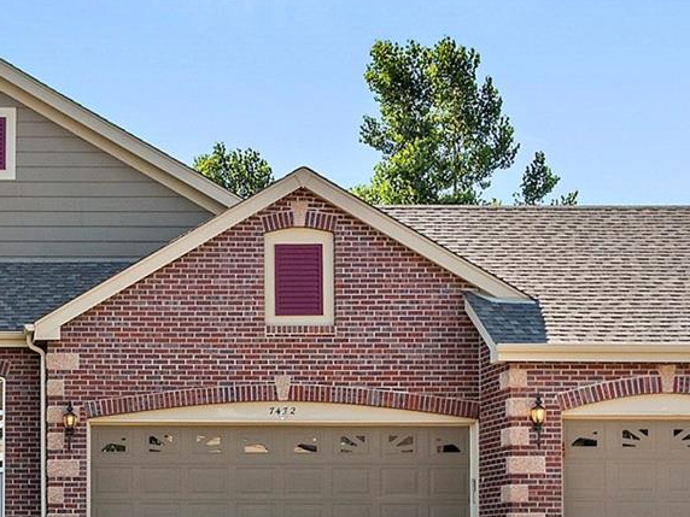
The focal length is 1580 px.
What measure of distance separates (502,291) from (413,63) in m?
22.6

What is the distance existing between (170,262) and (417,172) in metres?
22.3

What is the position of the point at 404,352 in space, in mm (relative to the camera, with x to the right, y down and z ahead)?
(769, 1246, 21139)

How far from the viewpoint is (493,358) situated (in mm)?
20565

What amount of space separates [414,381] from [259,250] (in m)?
2.67

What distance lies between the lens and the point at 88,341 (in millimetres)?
20457

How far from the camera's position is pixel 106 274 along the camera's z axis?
23360 millimetres

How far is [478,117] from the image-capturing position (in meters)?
43.5

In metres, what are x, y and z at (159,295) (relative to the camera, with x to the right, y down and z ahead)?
(-2.43, 0.49, 20.68)

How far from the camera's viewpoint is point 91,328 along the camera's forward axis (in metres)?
20.5

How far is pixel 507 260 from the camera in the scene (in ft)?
77.5

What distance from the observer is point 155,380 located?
20500 mm

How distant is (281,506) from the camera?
68.5ft

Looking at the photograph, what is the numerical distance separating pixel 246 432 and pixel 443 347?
9.29 ft

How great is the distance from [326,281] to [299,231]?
0.74 meters

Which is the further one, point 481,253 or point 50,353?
point 481,253

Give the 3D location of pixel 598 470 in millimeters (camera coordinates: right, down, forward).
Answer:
(3251, 2764, 21135)

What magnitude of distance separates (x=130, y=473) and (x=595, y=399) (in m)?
6.06

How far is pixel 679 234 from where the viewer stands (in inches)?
988
